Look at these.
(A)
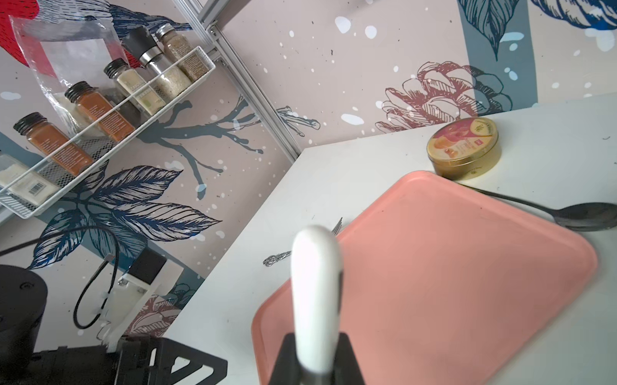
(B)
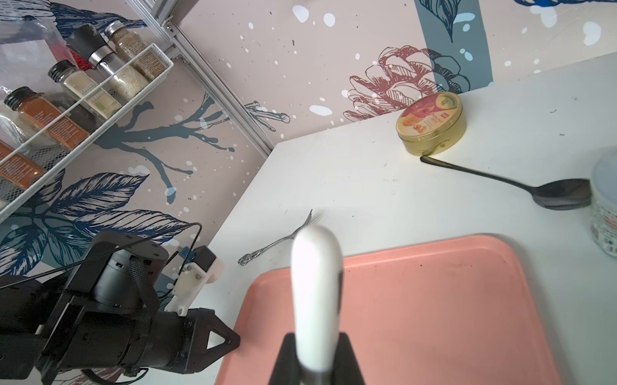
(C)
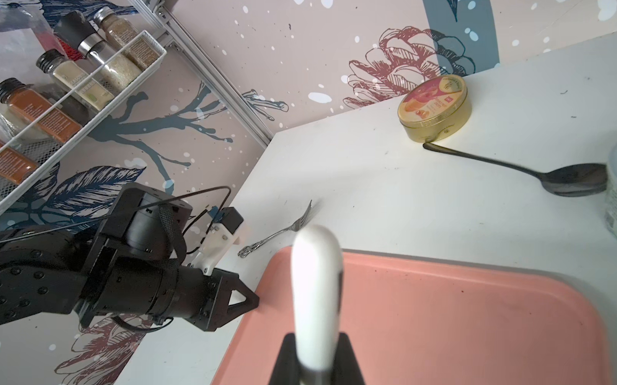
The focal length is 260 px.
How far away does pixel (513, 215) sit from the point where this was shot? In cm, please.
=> 25.9 cm
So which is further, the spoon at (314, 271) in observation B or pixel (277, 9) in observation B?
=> pixel (277, 9) in observation B
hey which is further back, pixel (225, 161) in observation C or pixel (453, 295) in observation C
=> pixel (225, 161) in observation C
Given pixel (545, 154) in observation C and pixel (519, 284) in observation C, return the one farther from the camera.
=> pixel (545, 154) in observation C
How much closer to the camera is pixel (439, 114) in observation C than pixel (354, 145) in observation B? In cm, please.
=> 19.7 cm
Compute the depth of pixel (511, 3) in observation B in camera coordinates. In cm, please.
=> 36.9 cm
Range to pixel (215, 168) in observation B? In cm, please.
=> 77.3 cm
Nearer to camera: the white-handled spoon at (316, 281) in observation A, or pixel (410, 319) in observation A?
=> the white-handled spoon at (316, 281) in observation A
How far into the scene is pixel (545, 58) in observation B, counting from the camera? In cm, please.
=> 38.1 cm
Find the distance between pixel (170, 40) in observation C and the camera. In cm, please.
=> 66.2 cm
